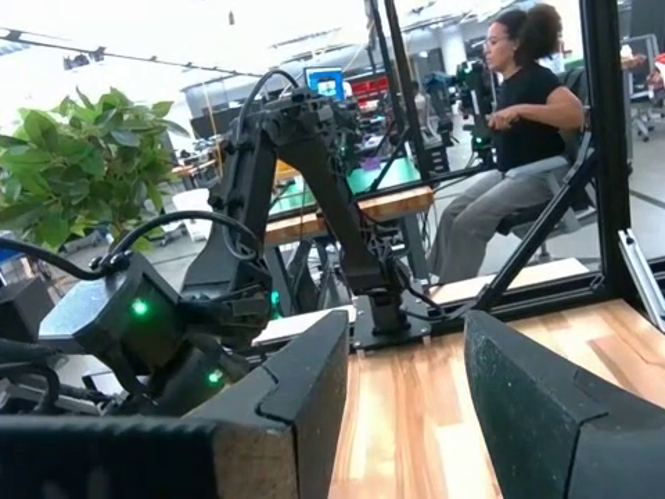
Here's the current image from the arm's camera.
What's the distance to the spot at pixel (157, 164) from the camera position, in inches? Reply in plain English.
Relative to the camera, the spot at pixel (157, 164) sits at a depth of 21.6 inches.
distance camera the spot at pixel (222, 270)
[inches] Reply in plain English.
Relative to the camera, the spot at pixel (222, 270) sits at a depth of 15.6 inches.
Estimate the depth separation of the spot at pixel (646, 161) relative to the spot at pixel (220, 259). [inches] Reply in plain English.
With the spot at pixel (220, 259) set to zero depth, the spot at pixel (646, 161) sits at 143.3 inches.
Could you tell me how far apart the spot at pixel (220, 259) and the spot at pixel (646, 161) really are, in inches? Reply in plain English.
From the spot at pixel (220, 259) to the spot at pixel (646, 161) it is 191.5 inches.
What distance is there between the spot at pixel (459, 477) and the spot at pixel (480, 194), in inches? Reply in plain English.
The Euclidean distance from the spot at pixel (459, 477) to the spot at pixel (480, 194) measures 75.0 inches.
Depth reading at the spot at pixel (480, 194), in inches? Reply in plain English.
The spot at pixel (480, 194) sits 85.7 inches from the camera.
What depth would a depth sensor at the camera report for the spot at pixel (459, 477), in inches? Reply in plain English.
From the look of it, the spot at pixel (459, 477) is 17.4 inches from the camera.
